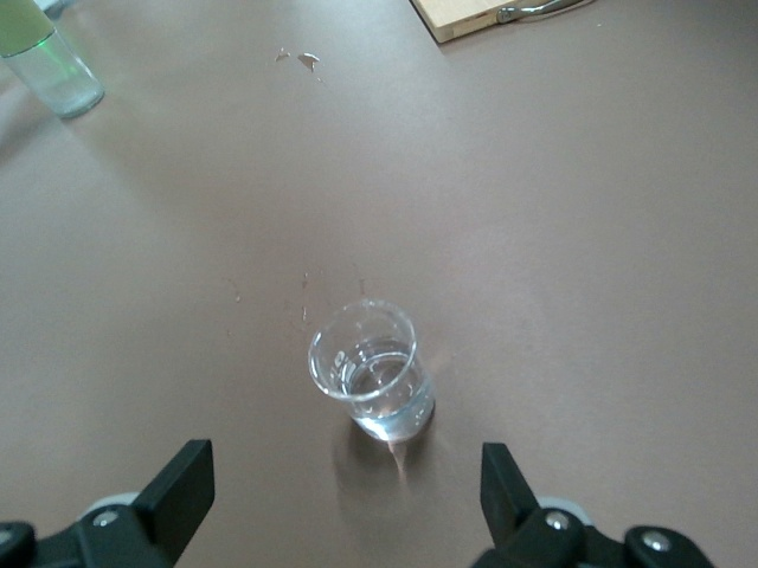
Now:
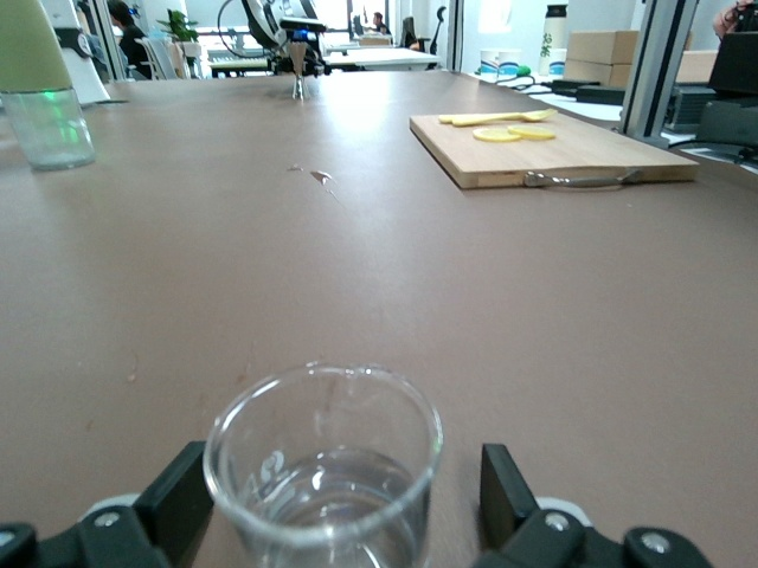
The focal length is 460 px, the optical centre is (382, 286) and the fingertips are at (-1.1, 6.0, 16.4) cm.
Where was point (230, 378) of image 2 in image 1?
[298, 285]
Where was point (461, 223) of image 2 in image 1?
[444, 90]
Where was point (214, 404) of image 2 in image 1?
[294, 305]
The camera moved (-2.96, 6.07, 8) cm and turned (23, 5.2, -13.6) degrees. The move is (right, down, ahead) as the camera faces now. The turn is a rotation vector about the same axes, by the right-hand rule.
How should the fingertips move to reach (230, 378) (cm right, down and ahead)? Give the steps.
In image 1: (298, 285)
Lens distortion: small
Corrected for the turn = (298, 285) rotated by (-23, -5.2, 13.6) degrees = (225, 452)
Disparity in y = 452 − 378 = 74 px
Pixels from centre = 452 − 286 = 166 px
Depth = (focal length × move down − pixels from centre × move ahead) / disparity = (460 × 6.07 − 166 × 8) / 74 = (2792.2 − 1328) / 74 = 1464.2 / 74 = 19.8 cm
Right of the camera = (x − centre x) × depth / focal length = (230 − 382) × 19.8 / 460 = -6.5 cm
Down from the camera = (y − centre y) × depth / focal length = (378 − 286) × 19.8 / 460 = 4.0 cm
Offset = (right, down, depth) − fingertips = (-6.5, 4.0, 19.8) − (-1.1, 6.0, 16.4) = (-5.4, -2.0, 3.4) cm
Between the fingers? no
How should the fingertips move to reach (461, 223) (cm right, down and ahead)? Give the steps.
In image 1: (444, 90)
Lens distortion: small
Corrected for the turn = (444, 90) rotated by (-23, -5.2, 13.6) degrees = (418, 298)
Disparity in y = 298 − 223 = 75 px
Pixels from centre = 298 − 286 = 12 px
Depth = (focal length × move down − pixels from centre × move ahead) / disparity = (460 × 6.07 − 12 × 8) / 75 = (2792.2 − 96) / 75 = 2696.2 / 75 = 35.9 cm
Right of the camera = (x − centre x) × depth / focal length = (461 − 382) × 35.9 / 460 = 6.2 cm
Down from the camera = (y − centre y) × depth / focal length = (223 − 286) × 35.9 / 460 = -4.9 cm
Offset = (right, down, depth) − fingertips = (6.2, -4.9, 35.9) − (-1.1, 6.0, 16.4) = (7.3, -10.9, 19.5) cm
Between the fingers? no
